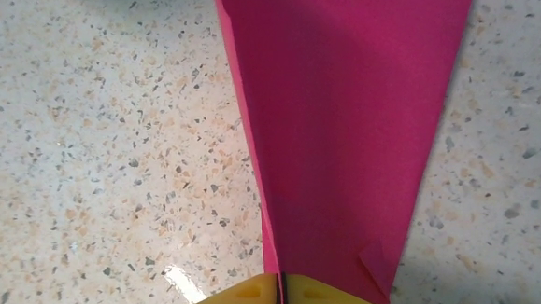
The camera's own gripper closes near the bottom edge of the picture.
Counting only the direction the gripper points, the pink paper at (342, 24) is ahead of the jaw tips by 62 millimeters.
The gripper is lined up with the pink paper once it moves 20 millimeters right and 59 millimeters up.
